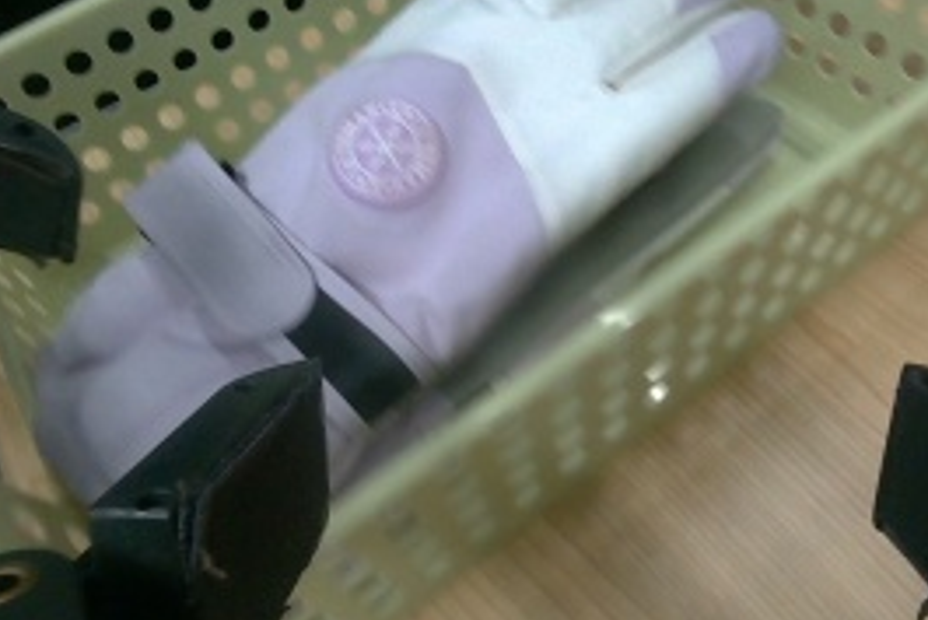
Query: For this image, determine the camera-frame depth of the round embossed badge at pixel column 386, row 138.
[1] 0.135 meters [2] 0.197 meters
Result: 2
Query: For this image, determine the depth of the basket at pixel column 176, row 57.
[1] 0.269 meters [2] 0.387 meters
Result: 1
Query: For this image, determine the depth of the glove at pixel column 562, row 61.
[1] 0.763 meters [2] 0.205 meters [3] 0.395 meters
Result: 2
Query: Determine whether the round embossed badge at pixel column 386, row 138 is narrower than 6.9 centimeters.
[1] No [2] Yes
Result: 2
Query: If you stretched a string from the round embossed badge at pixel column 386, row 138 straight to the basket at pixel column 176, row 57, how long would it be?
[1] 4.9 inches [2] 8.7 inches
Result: 1
